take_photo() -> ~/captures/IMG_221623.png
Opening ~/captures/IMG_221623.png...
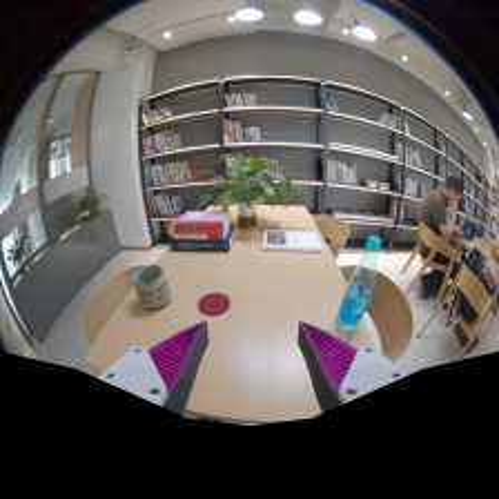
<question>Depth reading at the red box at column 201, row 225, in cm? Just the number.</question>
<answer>73.5</answer>
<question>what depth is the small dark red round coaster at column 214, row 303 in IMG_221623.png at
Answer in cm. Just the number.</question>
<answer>49.8</answer>
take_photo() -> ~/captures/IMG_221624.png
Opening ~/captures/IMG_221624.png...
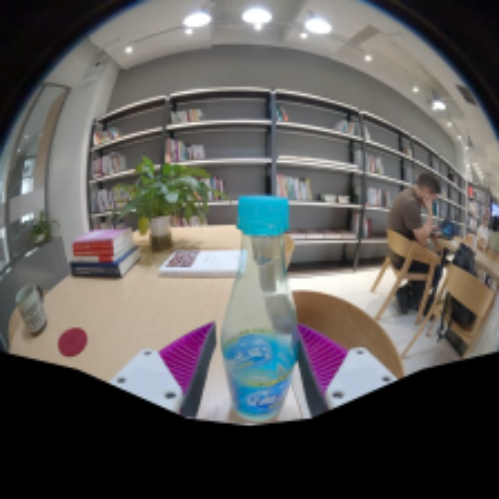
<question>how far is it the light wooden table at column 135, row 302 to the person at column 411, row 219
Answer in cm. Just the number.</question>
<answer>155.1</answer>
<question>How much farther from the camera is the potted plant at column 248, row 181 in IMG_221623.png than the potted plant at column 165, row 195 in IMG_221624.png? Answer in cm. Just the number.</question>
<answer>22.6</answer>
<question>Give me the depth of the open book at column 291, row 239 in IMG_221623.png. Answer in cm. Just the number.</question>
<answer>80.6</answer>
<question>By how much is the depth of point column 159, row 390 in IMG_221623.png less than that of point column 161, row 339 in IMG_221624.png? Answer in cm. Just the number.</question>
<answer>20.8</answer>
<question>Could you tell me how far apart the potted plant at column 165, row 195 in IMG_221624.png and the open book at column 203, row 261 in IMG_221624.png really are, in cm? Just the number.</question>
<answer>24.5</answer>
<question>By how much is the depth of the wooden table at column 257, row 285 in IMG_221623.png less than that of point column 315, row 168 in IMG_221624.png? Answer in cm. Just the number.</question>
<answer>149.7</answer>
